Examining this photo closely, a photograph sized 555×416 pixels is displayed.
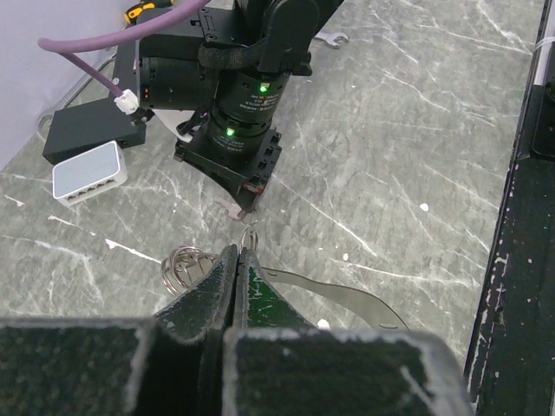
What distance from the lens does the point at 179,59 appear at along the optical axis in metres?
0.267

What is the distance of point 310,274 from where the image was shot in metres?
0.411

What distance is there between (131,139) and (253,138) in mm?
291

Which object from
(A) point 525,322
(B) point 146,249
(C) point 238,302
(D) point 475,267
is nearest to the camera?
(C) point 238,302

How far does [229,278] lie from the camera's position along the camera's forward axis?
106 millimetres

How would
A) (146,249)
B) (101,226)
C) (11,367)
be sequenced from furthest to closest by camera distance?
(101,226), (146,249), (11,367)

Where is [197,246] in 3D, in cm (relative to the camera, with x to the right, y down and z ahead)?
(-9.8, 4.7, 45.1)

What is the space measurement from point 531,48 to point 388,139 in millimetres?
244

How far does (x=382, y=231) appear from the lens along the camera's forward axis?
42.2 cm

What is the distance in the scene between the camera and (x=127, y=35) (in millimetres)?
244

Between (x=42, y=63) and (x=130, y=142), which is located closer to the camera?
(x=130, y=142)

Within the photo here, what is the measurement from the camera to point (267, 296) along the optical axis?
3.70 inches

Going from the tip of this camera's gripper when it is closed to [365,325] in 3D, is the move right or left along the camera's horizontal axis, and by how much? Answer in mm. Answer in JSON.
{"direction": "right", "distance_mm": 101}

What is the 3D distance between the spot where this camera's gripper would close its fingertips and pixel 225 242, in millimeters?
306

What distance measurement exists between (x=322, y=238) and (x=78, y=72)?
573 millimetres

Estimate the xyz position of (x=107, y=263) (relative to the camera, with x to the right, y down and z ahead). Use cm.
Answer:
(-21.6, 7.1, 46.1)

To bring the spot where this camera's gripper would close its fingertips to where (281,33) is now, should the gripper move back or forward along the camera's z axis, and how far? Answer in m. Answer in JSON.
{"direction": "forward", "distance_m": 0.095}

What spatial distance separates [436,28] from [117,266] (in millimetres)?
576

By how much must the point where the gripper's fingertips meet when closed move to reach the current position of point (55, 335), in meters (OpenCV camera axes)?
(-0.005, -0.007, -0.116)

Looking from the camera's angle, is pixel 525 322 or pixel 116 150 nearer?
pixel 525 322

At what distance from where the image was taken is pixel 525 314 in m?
0.354

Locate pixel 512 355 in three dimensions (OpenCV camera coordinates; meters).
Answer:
(0.207, 0.131, 0.339)

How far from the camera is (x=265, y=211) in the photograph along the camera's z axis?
1.514 ft

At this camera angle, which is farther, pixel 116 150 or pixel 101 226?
pixel 116 150

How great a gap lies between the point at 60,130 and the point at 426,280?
56.5cm

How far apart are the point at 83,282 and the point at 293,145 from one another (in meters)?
0.323

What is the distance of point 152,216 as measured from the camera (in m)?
0.488
